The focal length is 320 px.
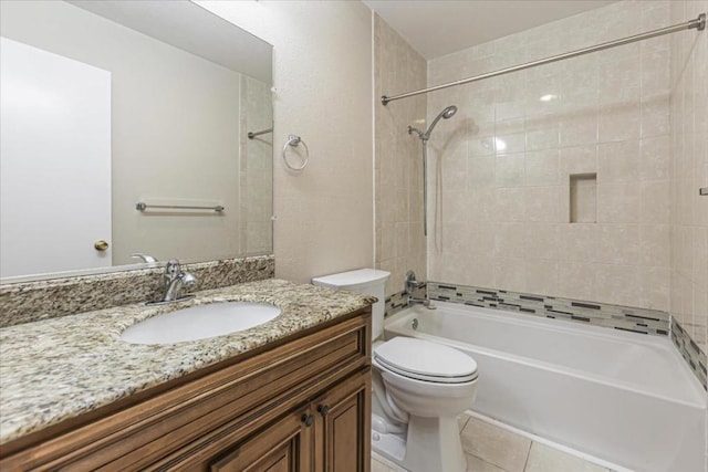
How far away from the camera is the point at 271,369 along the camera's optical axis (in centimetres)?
72

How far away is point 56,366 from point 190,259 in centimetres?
61

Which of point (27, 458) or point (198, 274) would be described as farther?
point (198, 274)

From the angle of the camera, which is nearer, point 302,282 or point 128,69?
point 128,69

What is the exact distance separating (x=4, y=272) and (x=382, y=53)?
6.82ft

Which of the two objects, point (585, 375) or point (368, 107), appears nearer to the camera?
point (585, 375)

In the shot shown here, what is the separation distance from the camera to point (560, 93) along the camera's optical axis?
2.08m

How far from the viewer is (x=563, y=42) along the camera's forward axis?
2080 mm

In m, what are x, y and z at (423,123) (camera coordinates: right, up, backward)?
(0.54, 0.88, -2.54)

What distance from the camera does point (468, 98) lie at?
2414mm

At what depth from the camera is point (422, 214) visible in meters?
2.54

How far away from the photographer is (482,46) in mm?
2363

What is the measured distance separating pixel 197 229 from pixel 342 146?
36.5 inches

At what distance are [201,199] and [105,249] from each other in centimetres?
34

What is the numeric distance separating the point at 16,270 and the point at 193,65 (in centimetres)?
81

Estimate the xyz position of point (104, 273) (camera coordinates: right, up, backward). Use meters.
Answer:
(-0.71, -0.11, -0.92)

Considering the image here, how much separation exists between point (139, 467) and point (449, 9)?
243 centimetres

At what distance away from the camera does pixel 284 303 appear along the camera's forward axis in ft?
3.19

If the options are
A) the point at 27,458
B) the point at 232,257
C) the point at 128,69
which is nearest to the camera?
the point at 27,458

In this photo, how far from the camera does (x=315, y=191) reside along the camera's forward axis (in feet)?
5.34

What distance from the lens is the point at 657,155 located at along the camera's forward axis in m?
1.81

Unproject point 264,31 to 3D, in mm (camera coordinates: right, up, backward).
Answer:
(-375, 862, -1368)

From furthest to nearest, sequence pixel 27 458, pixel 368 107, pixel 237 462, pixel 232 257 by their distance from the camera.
pixel 368 107 → pixel 232 257 → pixel 237 462 → pixel 27 458
